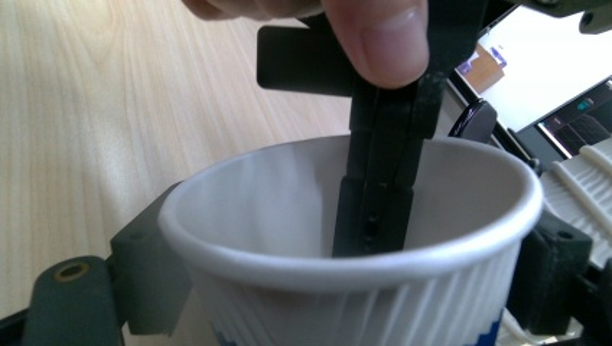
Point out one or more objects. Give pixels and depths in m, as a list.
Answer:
- cup [361, 303]: 0.048 m

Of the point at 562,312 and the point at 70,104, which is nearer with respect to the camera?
the point at 562,312

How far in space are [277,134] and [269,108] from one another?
3.0cm

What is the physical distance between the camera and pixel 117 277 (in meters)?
0.064

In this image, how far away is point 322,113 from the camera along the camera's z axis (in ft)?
1.134

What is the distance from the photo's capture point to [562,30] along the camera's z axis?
3432 mm

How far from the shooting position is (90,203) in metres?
0.129

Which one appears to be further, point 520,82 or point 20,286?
point 520,82

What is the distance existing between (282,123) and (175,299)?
0.214 meters

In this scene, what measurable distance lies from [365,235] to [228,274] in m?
0.044

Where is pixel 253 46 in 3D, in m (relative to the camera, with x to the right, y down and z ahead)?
(-0.054, -0.131, 0.326)

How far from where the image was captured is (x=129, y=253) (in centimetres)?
6.3

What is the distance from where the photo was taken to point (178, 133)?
18.5 centimetres

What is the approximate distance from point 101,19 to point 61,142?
4.22 inches

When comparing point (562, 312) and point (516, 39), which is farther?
point (516, 39)

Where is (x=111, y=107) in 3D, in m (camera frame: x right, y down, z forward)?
(-0.102, -0.034, 0.164)

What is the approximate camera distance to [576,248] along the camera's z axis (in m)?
0.063

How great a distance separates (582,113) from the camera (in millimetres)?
1527
